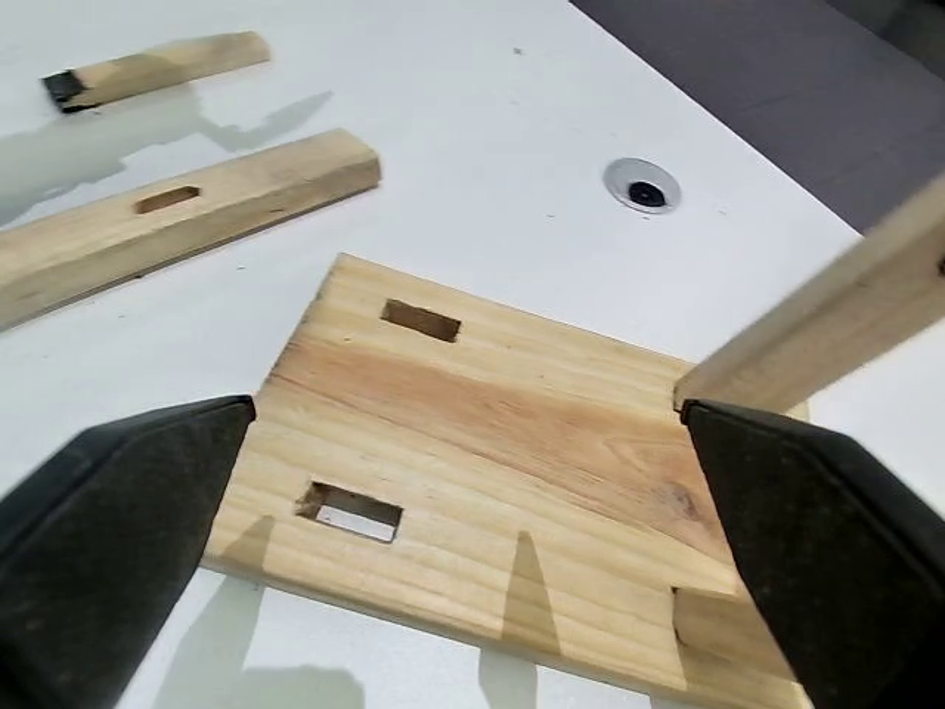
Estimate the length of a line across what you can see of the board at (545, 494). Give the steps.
Real size ~ 14.5 cm
Edges: (500, 645), (594, 333)
Size in pixels = sqrt((594 - 500)**2 + (645 - 333)**2) = 326 px
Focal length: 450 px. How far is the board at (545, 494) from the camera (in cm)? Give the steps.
Distance from the camera = focal length * real size / size in pixels = 450 * 14.5 / 326 = 20.0 cm
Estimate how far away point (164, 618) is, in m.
0.073
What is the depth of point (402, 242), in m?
0.275
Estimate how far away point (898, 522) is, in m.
0.053
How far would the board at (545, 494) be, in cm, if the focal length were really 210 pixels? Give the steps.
Distance from the camera = focal length * real size / size in pixels = 210 * 14.5 / 326 = 9.3 cm
